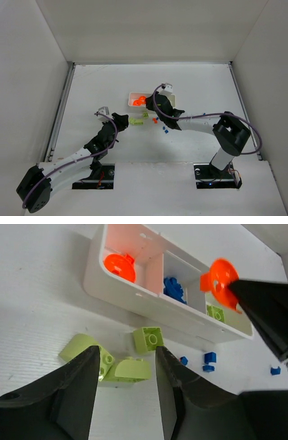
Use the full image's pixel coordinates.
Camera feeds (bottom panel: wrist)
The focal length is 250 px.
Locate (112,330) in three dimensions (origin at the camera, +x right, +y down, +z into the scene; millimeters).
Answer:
(-38, -2, 298)

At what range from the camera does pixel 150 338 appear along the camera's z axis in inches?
12.31

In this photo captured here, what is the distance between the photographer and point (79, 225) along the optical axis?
31.4 cm

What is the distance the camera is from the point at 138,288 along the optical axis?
260 mm

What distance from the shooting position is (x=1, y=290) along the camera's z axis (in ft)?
0.755

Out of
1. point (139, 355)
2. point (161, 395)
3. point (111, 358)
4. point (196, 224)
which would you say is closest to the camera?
point (161, 395)

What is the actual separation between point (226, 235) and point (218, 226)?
0.029m

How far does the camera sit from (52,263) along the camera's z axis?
0.896 ft

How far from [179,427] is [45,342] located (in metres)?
0.202

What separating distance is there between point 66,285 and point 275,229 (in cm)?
72.3

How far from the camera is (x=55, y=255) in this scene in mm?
278

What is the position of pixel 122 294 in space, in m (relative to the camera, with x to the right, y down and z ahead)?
(-0.025, -0.043, 0.276)

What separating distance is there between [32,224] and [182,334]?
0.813ft

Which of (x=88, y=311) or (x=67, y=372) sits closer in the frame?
(x=67, y=372)

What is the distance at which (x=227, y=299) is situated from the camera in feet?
0.728

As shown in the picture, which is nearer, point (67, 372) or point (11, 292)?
point (67, 372)

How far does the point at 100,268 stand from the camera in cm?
23.8

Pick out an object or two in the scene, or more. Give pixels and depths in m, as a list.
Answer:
- orange disc (223,283): 0.221 m
- green bricks (126,370): 0.256 m
